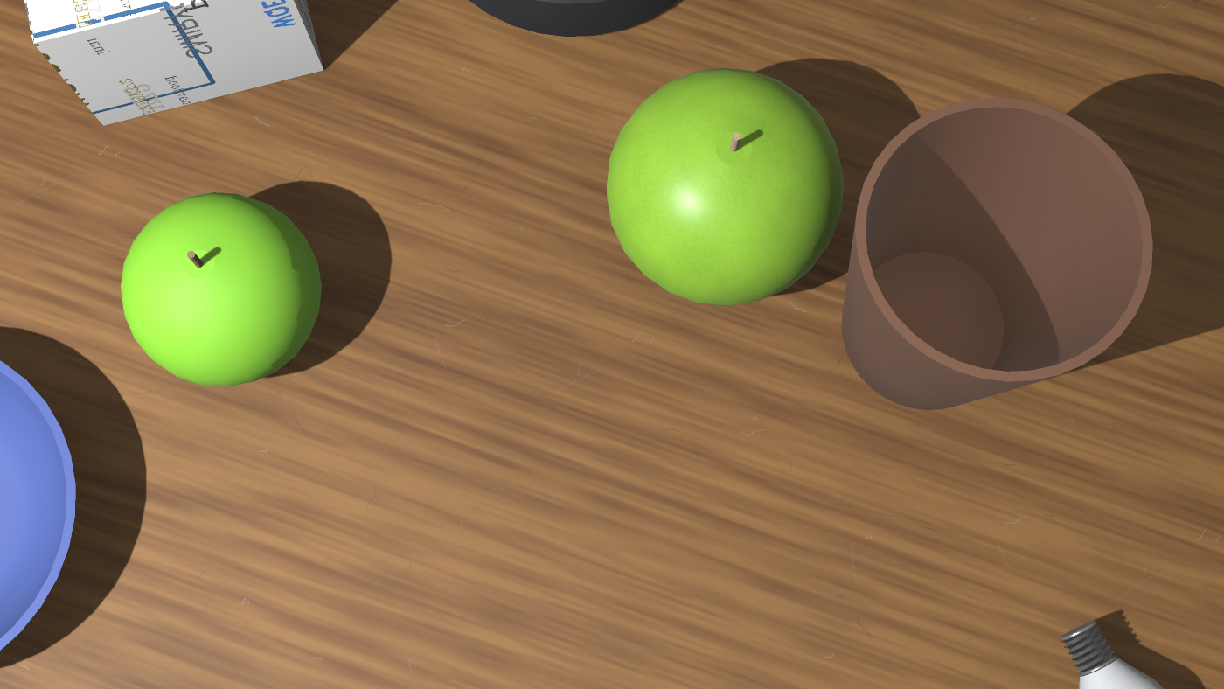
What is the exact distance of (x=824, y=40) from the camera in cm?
56.6

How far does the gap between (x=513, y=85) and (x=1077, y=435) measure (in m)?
0.245

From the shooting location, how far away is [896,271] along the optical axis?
0.540m

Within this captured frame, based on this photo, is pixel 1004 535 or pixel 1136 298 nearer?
pixel 1136 298

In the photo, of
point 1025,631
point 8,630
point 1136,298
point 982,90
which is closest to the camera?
point 1136,298

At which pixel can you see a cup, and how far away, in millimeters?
(991, 254), 525 millimeters

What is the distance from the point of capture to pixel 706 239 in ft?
1.569

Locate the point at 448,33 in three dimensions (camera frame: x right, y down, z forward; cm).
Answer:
(-6.2, -11.9, 56.6)

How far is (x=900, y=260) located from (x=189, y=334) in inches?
9.92

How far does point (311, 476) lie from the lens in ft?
1.721

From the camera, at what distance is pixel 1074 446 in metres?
0.530

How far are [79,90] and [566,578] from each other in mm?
244

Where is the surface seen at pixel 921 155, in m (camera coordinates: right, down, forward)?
(0.097, -0.059, 0.463)

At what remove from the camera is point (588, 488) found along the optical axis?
1.721 feet

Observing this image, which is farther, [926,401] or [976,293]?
[976,293]

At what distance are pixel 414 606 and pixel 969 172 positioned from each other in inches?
9.40

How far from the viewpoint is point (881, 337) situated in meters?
0.452

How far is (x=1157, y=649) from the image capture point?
0.513 m
